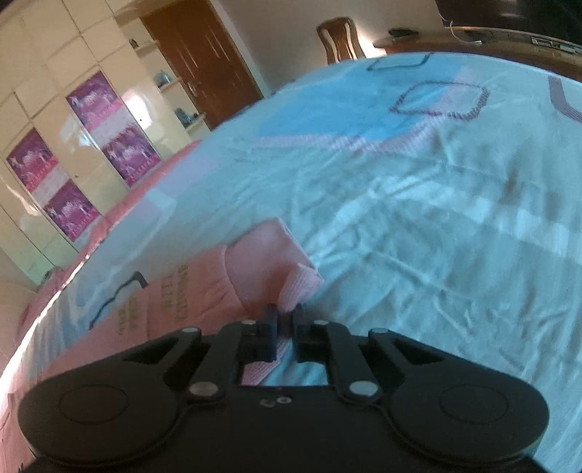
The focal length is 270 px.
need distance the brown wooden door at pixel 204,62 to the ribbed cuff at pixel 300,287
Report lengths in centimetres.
About 341.4 cm.
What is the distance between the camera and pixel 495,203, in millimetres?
About 110 mm.
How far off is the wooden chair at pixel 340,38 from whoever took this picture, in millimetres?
About 1778 mm.
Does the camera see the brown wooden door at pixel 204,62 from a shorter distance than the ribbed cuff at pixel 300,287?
No.
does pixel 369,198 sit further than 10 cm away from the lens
Yes.
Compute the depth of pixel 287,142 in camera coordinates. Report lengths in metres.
About 0.260 m.
